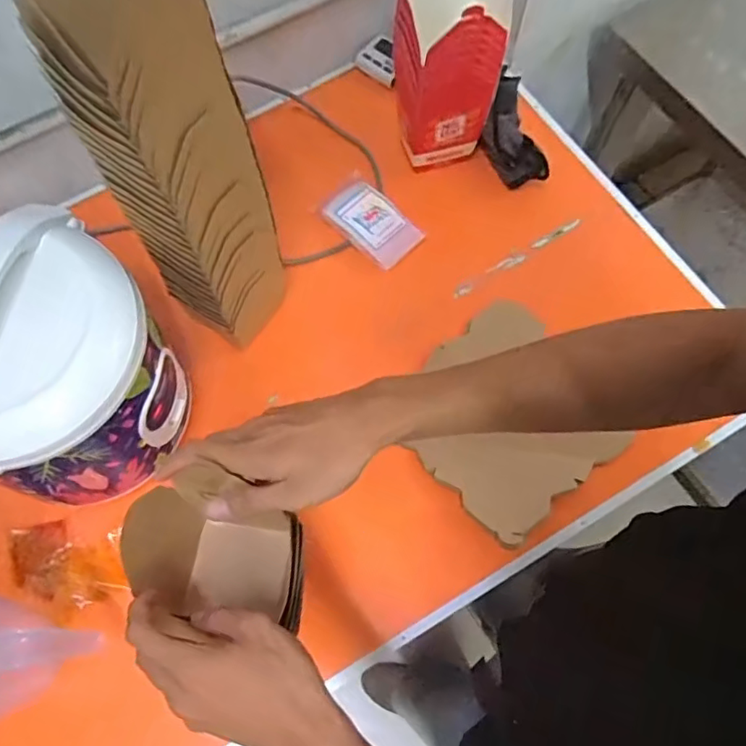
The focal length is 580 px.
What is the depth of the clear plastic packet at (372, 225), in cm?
79.3
